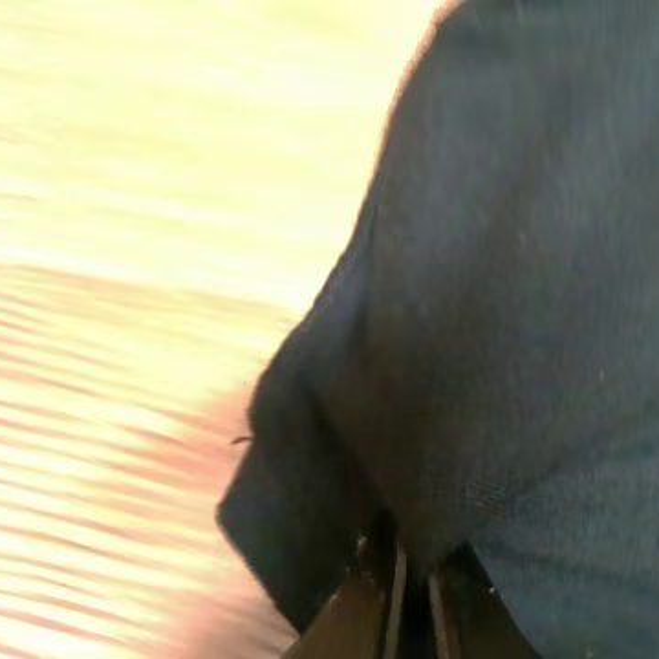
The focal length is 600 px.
(1) Give the end-effector-frame move to the cloth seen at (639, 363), all three parts.
(1) 5 cm to the left; 0 cm up; 6 cm forward
(2) 5 cm to the right; 0 cm up; 6 cm forward
Solution: (2) 5 cm to the right; 0 cm up; 6 cm forward
